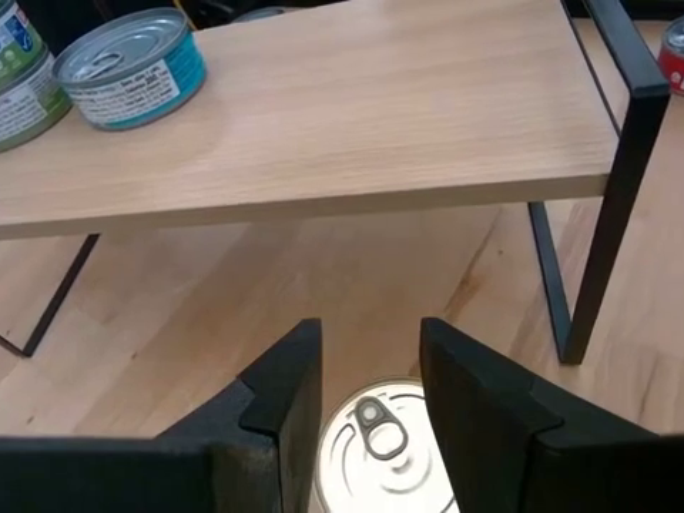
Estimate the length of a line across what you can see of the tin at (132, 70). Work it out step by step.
True size ~ 7.4 cm
Opposite edges: (73, 100), (193, 40)
Size in pixels = sqrt((193 - 73)**2 + (100 - 40)**2) = 134 px
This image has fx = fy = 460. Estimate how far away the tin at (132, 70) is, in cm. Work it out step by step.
Depth = focal length * true size / size in pixels = 460 * 7.4 / 134 = 25.4 cm
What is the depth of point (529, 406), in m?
0.063
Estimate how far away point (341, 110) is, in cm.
23.1
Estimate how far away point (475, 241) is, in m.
0.344
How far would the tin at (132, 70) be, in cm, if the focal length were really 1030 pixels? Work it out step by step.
Depth = focal length * true size / size in pixels = 1030 * 7.4 / 134 = 56.9 cm
